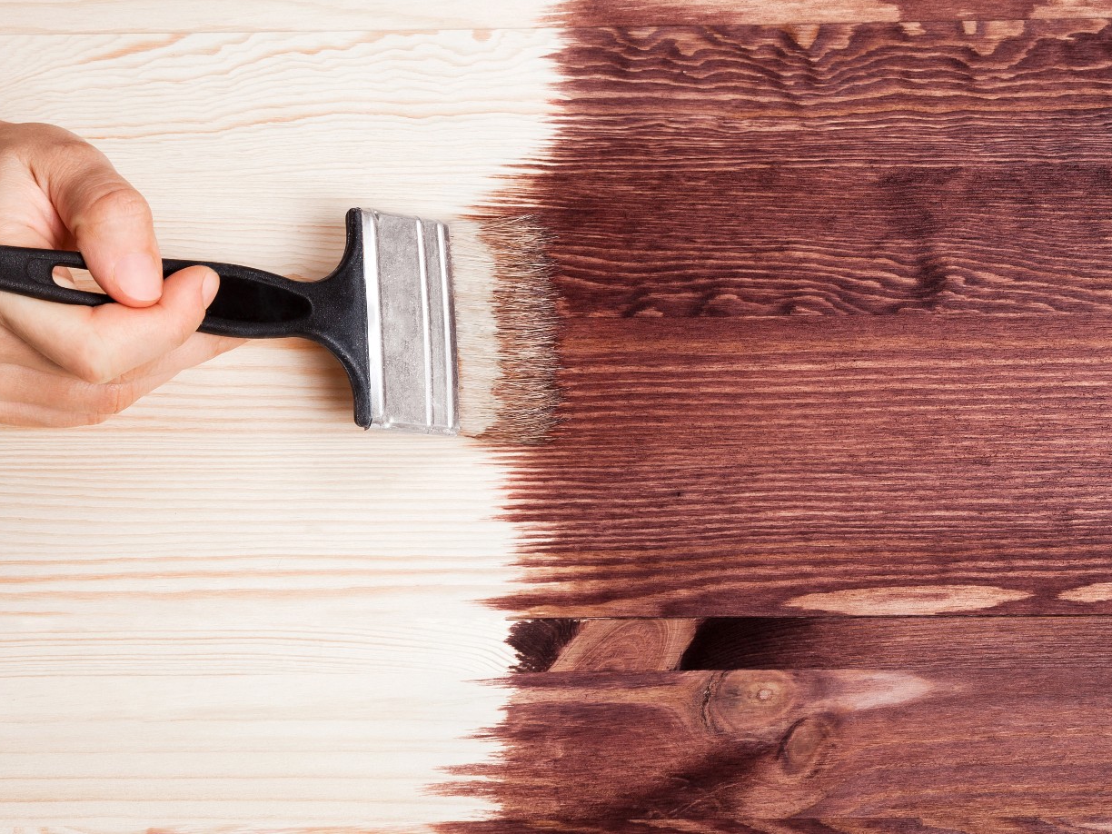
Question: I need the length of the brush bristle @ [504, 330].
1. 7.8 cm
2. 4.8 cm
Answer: 1. 7.8 cm

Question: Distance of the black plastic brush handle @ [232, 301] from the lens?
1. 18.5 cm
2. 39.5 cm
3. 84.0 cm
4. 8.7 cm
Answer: 2. 39.5 cm

